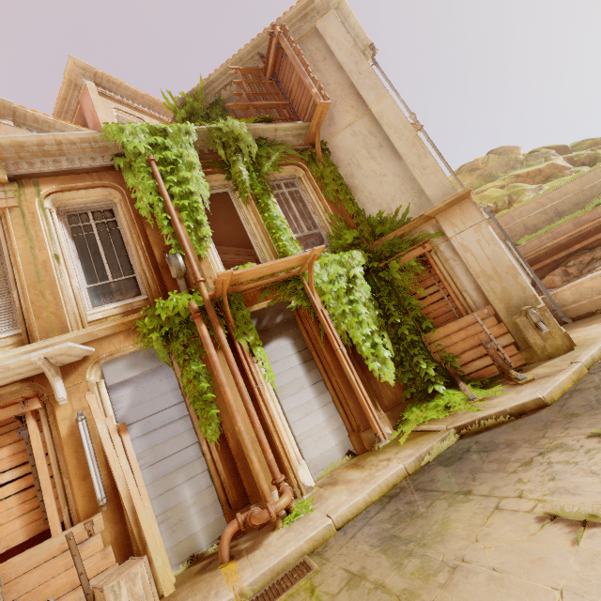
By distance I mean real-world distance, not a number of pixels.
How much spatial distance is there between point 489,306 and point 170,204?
809 centimetres

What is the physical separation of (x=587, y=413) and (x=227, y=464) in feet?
19.2

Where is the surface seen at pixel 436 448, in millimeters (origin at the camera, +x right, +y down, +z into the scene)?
(2344, 2555, 5191)

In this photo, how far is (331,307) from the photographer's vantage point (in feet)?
24.5

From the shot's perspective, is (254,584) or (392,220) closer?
(254,584)

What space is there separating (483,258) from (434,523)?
636cm

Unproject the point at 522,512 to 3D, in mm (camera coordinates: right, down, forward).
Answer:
(2276, 2170, 3080)

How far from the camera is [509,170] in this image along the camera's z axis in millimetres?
23266

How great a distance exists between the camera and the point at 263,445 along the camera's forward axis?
5.48 meters

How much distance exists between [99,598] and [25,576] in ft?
3.92

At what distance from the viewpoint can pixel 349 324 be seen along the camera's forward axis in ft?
24.3

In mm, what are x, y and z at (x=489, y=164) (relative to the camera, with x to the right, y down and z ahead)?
(15231, -10922, 24188)

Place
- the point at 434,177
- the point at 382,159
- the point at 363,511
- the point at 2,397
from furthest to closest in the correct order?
the point at 382,159 > the point at 434,177 > the point at 2,397 > the point at 363,511

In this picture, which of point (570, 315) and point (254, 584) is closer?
point (254, 584)

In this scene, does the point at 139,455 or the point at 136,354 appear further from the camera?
the point at 136,354

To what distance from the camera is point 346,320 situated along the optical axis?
744cm

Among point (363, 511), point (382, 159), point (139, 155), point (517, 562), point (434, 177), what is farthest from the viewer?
point (382, 159)

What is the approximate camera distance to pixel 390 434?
22.1ft

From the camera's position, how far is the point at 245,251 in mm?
13766

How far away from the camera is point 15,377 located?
507 cm

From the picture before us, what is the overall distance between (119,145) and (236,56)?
6.37 meters

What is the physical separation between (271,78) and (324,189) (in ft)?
15.1

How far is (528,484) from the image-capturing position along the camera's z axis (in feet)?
11.3
